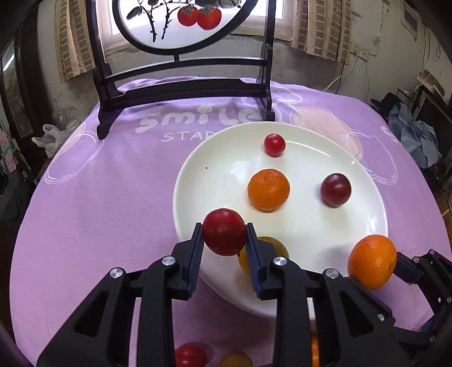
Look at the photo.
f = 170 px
need width of the red tomato at (x=223, y=227)
Give it in meters. Round it. Use a full sentence. In reality, the red tomato at (x=223, y=227) is 0.03 metres wide.
Which is at less depth: the white plate or the red tomato at (x=223, y=227)? Use a full sentence. In the depth comparison of the white plate and the red tomato at (x=223, y=227), the closer one is the red tomato.
If you measured straight from the red tomato at (x=223, y=227) to the white plate at (x=319, y=236) with a ruler, what would you get in meters? Round it. Use a full sentence. In the real scene, the red tomato at (x=223, y=227) and the white plate at (x=319, y=236) are separated by 0.12 metres, point to point.
